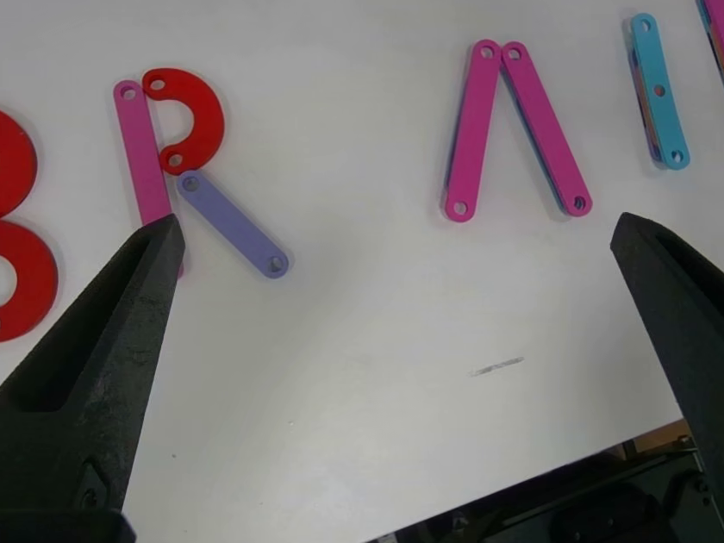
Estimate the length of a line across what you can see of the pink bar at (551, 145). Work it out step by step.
Physical size ≈ 13.2 cm
Opposite edges: (507, 43), (581, 215)
Size in the image = √((581 − 507)² + (215 − 43)²) = 187 px
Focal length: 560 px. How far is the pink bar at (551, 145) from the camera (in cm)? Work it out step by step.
Depth = focal length × physical size / size in the image = 560 × 13.2 / 187 = 39.5 cm
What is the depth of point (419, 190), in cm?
37.3
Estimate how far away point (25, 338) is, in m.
0.320
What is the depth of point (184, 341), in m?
0.334
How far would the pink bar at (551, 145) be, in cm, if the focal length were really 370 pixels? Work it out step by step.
Depth = focal length × physical size / size in the image = 370 × 13.2 / 187 = 26.1 cm
